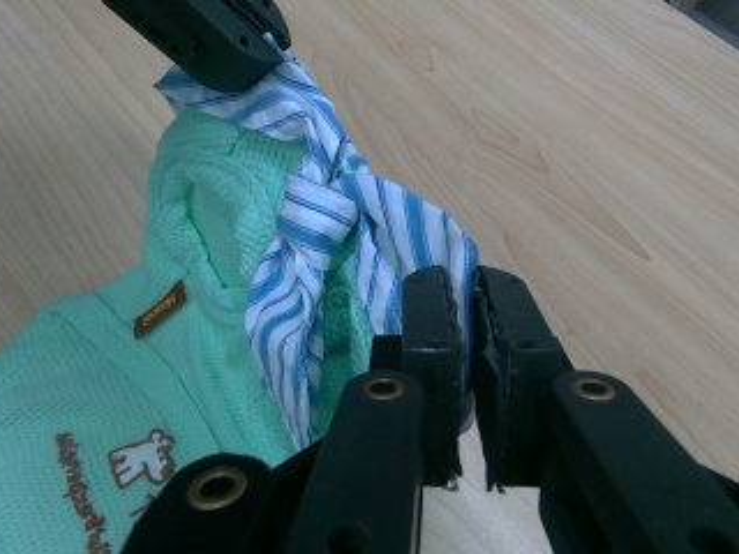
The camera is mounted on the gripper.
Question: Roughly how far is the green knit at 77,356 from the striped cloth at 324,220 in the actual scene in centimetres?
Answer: 17.6 cm

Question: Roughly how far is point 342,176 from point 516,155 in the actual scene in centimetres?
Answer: 19.5 cm

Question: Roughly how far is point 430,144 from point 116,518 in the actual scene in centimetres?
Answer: 22.8 cm

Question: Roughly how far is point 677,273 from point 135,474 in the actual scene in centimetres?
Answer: 26.4 cm

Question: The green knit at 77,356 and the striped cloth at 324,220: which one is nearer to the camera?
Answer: the striped cloth

